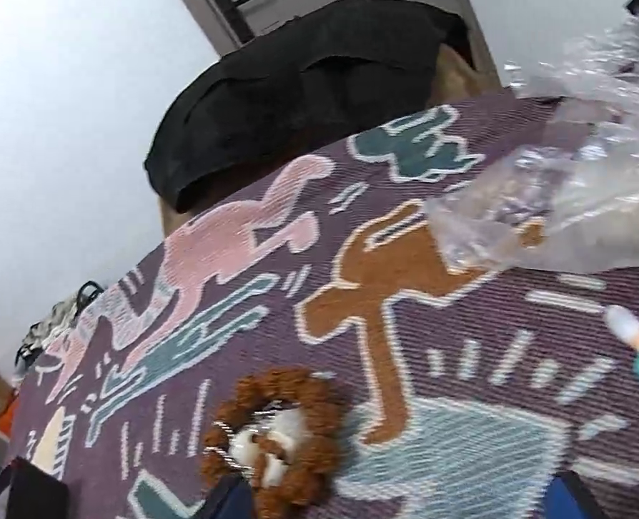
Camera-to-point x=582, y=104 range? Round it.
9 inches.
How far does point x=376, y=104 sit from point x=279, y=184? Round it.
7 inches.
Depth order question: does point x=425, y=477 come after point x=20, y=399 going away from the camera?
No.
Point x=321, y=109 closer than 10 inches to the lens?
No.
